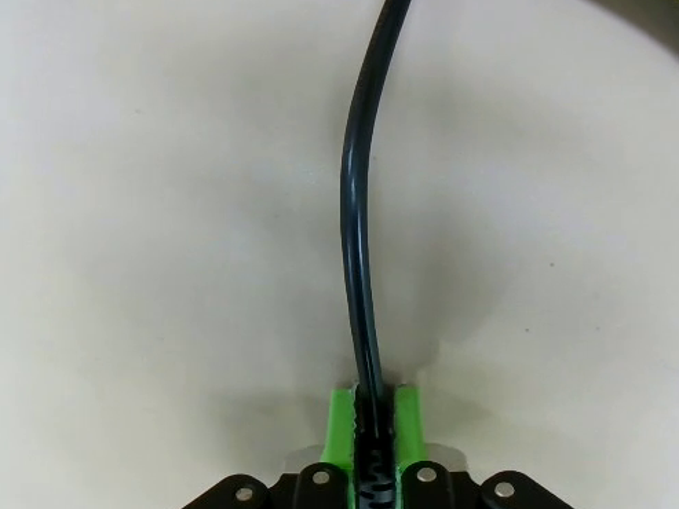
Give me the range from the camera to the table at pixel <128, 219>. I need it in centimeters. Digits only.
15.3
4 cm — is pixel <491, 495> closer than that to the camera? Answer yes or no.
No
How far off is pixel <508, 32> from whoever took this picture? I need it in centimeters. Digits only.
13.3
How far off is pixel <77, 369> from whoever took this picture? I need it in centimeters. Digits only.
16.5
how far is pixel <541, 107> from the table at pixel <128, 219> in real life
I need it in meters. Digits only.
0.134
